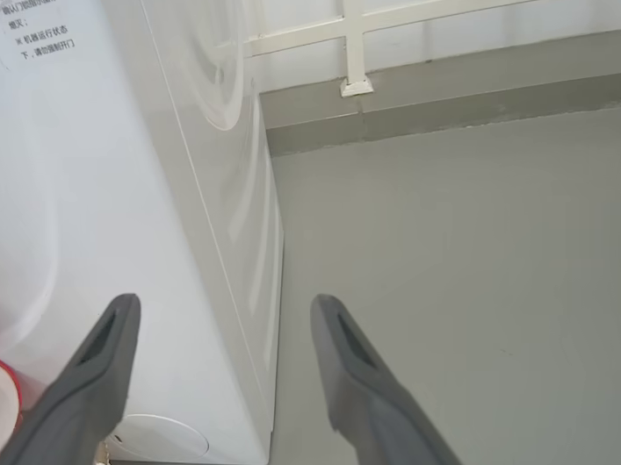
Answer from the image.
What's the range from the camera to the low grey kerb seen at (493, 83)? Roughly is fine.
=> 92 centimetres
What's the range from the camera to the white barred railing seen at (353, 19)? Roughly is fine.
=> 86 centimetres
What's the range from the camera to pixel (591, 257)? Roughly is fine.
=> 62 centimetres
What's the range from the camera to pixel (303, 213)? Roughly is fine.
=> 77 centimetres
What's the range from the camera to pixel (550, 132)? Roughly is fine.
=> 88 centimetres
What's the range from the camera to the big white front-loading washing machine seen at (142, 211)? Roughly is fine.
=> 23 centimetres
